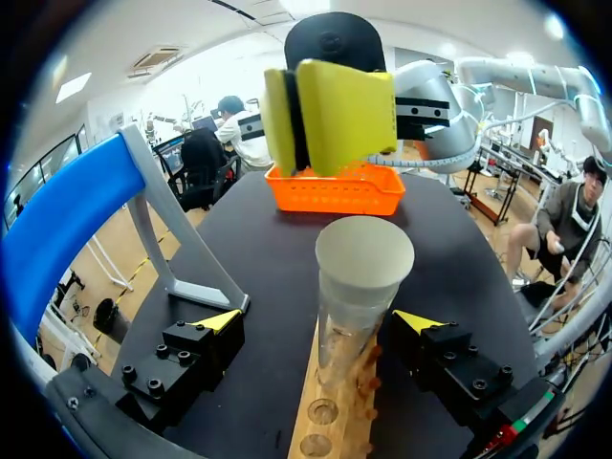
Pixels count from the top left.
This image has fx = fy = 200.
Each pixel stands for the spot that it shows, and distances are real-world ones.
line length the point at <446, 177> to the point at <377, 405>: 250.1 cm.
the point at <380, 367> distance from viewpoint: 19.9 cm.
farther from viewpoint the point at <149, 281> vs the point at <191, 107>: The point at <191, 107>.
the point at <292, 185>–the point at <249, 183> distance: 27.7 cm.
the point at <377, 405> camera depth: 16.2 cm.
distant one of the point at <446, 177>, the point at <292, 185>: The point at <446, 177>.
distance from the point at <149, 281> to the point at <380, 367>: 182.3 cm.
